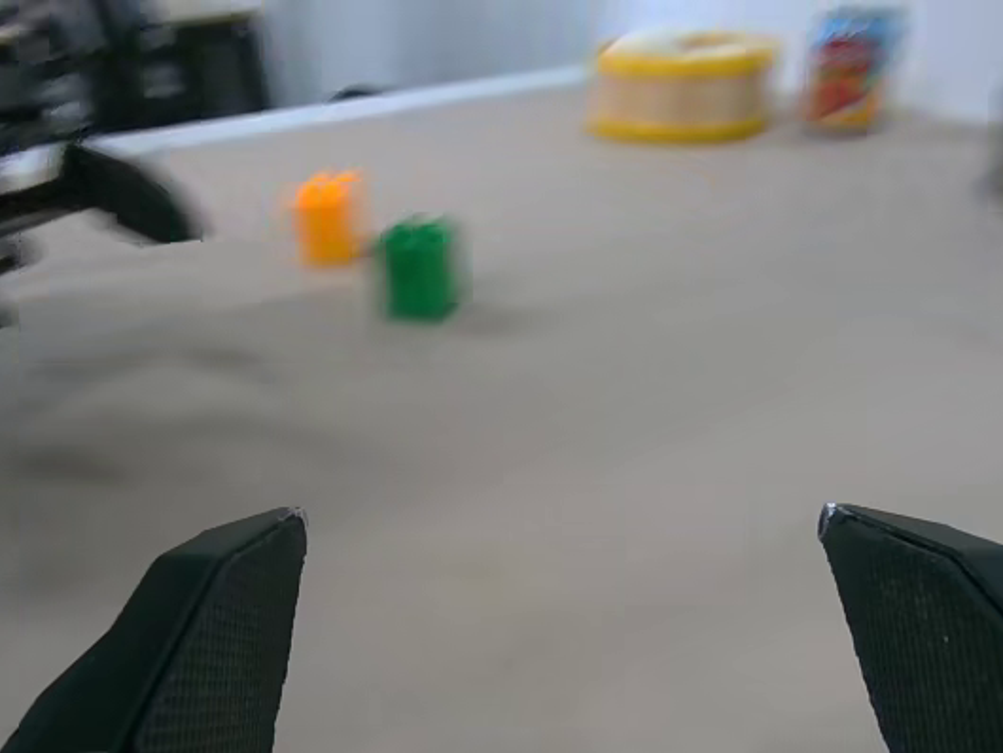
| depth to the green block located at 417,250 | 33 cm |
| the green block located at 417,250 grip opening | 3 cm |
